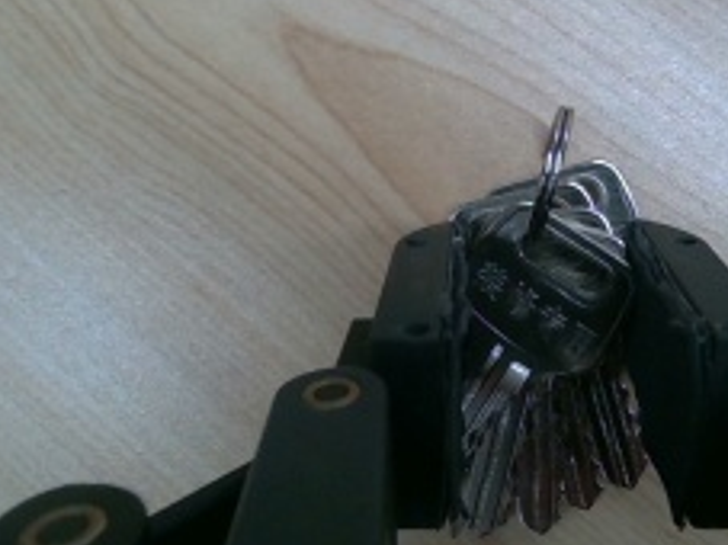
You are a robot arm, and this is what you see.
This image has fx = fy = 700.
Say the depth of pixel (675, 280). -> 7.7 cm.
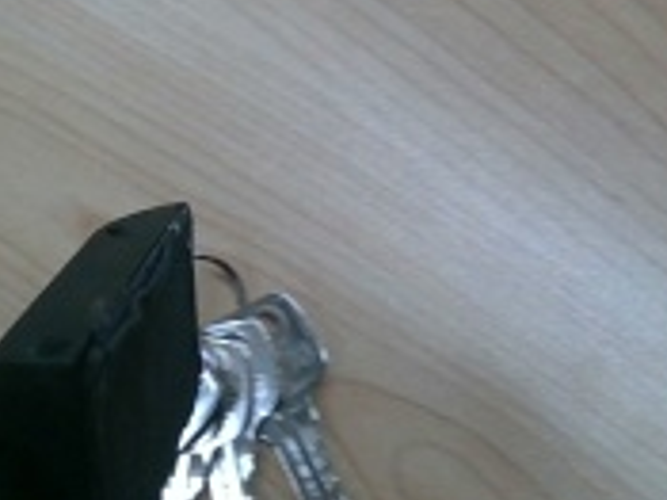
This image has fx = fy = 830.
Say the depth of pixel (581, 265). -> 16.4 cm.
